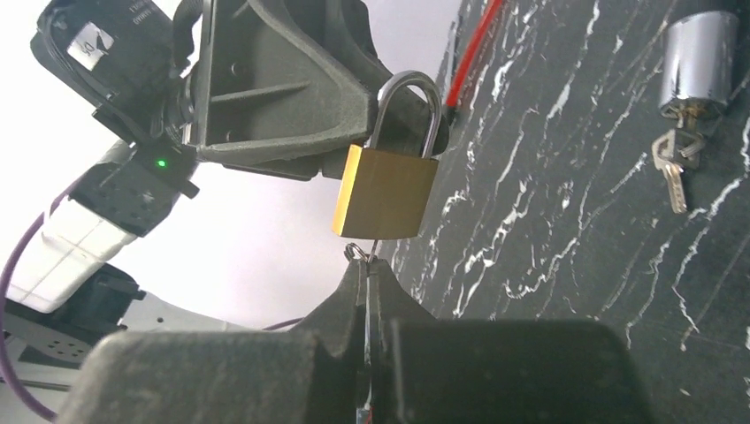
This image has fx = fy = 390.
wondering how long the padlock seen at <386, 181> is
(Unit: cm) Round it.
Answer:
Somewhere around 6 centimeters.
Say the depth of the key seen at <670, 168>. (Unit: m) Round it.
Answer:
About 0.18 meters from the camera.
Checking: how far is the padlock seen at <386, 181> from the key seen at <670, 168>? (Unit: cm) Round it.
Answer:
15 centimeters
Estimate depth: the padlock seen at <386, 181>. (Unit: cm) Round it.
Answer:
Maybe 12 centimeters.
